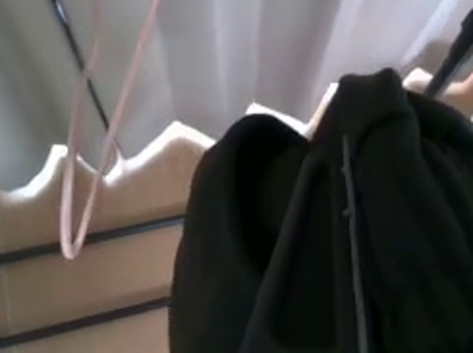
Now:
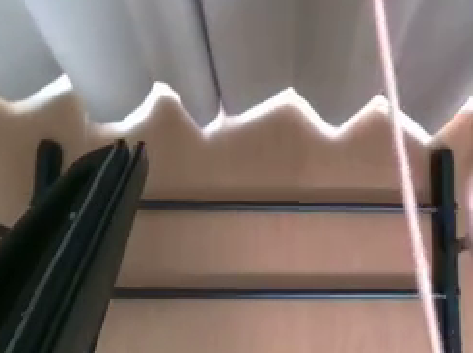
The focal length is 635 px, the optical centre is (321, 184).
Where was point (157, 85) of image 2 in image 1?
[55, 148]
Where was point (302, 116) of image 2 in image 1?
[193, 144]
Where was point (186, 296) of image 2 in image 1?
[122, 317]
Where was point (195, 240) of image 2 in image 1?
[119, 267]
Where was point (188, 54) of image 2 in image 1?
[74, 97]
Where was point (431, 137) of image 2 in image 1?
[307, 126]
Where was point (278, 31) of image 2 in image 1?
[149, 63]
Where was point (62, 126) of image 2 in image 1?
out of view
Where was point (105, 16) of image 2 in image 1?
out of view
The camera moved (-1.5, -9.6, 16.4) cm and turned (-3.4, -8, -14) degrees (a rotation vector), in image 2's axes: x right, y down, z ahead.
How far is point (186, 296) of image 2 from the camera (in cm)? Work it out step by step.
Match in image 1: (122, 317)
Lens distortion: small
Corrected for the turn = (122, 317) rotated by (3.4, 8, 14) degrees = (196, 235)
Shift in y = 235 − 296 = -61 px
Pixels from centre = 235 − 184 = 51 px
Depth = (focal length × move down − pixels from centre × move ahead) ÷ shift = (635 × (-9.6) − 51 × 16.4) ÷ (-61) = (-6096 − 836.4) ÷ (-61) = -6932.4 ÷ (-61) = 113.6 cm
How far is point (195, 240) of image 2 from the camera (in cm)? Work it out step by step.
Match in image 1: (119, 267)
Lens distortion: small
Corrected for the turn = (119, 267) rotated by (3.4, 8, 14) degrees = (204, 188)
Shift in y = 188 − 240 = -52 px
Pixels from centre = 188 − 184 = 4 px
Depth = (focal length × move down − pixels from centre × move ahead) ÷ shift = (635 × (-9.6) − 4 × 16.4) ÷ (-52) = (-6096 − 65.6) ÷ (-52) = -6161.6 ÷ (-52) = 118.5 cm
